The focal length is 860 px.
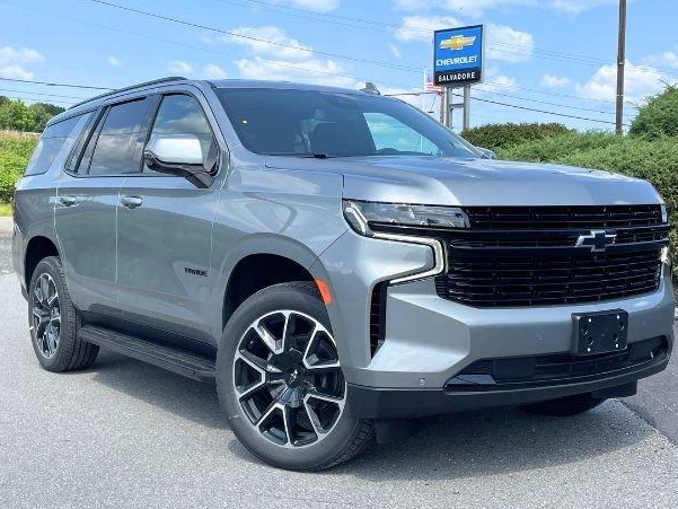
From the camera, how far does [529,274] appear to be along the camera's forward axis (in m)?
3.82

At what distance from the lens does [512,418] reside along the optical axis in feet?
16.9

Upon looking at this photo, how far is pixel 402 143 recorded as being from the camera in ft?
17.4

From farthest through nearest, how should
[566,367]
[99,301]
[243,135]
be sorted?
[99,301] > [243,135] > [566,367]

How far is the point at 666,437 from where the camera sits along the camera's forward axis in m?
4.79

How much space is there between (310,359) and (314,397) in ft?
0.61

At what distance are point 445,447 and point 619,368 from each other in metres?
1.03

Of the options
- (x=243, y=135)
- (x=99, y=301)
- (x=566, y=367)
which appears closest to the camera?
(x=566, y=367)

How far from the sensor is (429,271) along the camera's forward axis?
368cm

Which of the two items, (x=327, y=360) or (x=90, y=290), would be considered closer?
(x=327, y=360)

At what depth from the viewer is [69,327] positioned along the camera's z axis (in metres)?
6.16

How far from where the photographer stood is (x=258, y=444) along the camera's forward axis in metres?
4.28

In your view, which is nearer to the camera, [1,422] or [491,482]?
[491,482]

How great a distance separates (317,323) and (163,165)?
1402 mm

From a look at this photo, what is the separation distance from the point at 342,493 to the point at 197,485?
69cm

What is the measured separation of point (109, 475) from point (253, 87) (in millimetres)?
2460

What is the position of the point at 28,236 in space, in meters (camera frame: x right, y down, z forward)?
(-2.41, -0.14, 6.74)

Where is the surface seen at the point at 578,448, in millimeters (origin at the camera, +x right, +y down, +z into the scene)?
(1274, 1034, 4588)

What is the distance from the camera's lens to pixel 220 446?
183 inches

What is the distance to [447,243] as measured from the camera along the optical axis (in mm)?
3698

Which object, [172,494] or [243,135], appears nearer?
[172,494]

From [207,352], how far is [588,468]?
2.12 m

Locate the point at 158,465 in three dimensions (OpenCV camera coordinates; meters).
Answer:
(-0.91, 1.06, 4.34)
